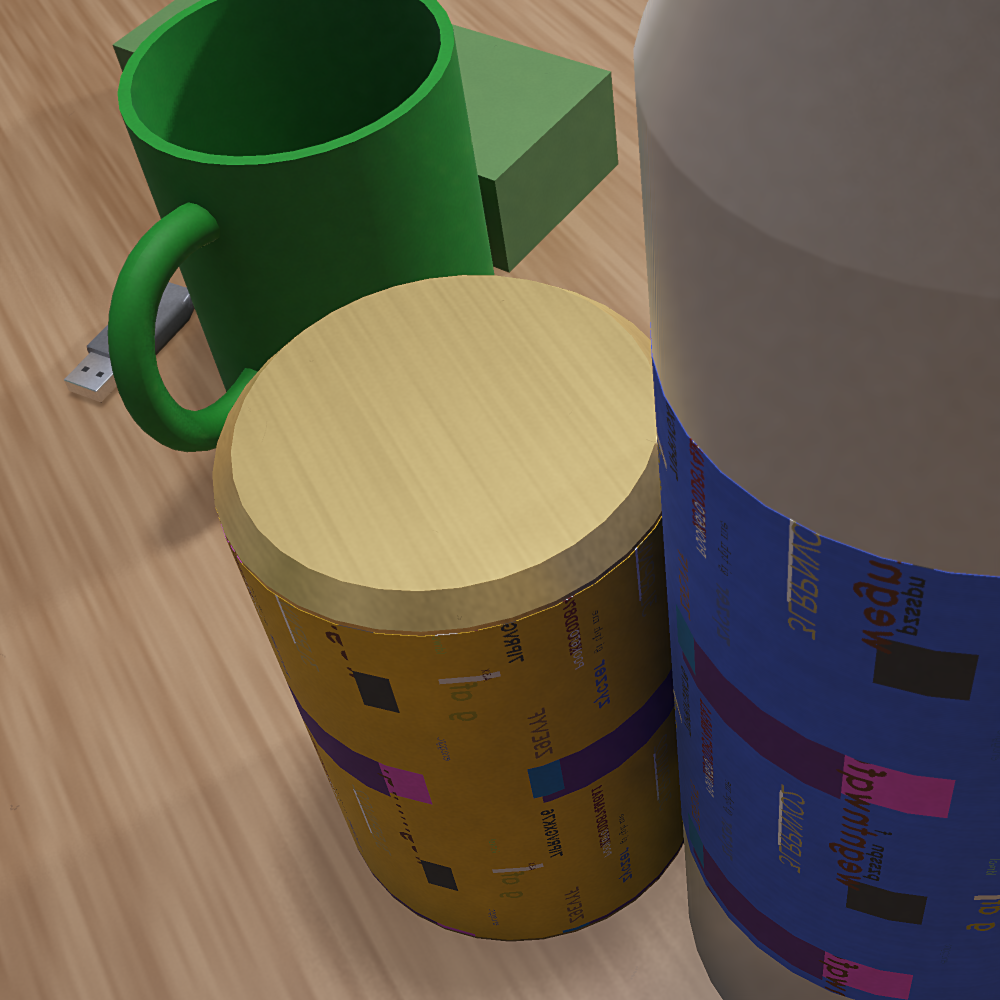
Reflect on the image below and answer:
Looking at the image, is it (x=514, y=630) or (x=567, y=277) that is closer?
(x=514, y=630)

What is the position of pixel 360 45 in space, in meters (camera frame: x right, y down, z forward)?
(-0.035, -0.114, 0.366)

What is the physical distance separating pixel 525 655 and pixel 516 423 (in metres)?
0.04

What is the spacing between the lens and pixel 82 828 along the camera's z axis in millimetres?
311

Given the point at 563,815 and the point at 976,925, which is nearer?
the point at 976,925

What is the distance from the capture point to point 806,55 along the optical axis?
118 millimetres

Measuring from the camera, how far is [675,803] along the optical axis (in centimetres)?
27.1

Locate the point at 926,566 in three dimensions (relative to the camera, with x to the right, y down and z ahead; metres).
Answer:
(0.042, 0.007, 0.144)

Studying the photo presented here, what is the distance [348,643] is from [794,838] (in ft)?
0.22

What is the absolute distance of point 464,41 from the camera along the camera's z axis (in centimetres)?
43.4

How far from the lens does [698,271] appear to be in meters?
0.14

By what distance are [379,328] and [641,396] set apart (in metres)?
0.05

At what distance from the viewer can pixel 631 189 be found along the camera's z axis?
429 mm

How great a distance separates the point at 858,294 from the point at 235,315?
24.2 cm

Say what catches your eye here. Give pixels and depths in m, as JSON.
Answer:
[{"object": "mug", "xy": [293, 205], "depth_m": 0.314}]

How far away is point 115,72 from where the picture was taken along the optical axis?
50.8 cm

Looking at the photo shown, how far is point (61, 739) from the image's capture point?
0.33m

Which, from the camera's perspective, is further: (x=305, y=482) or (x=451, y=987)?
(x=451, y=987)
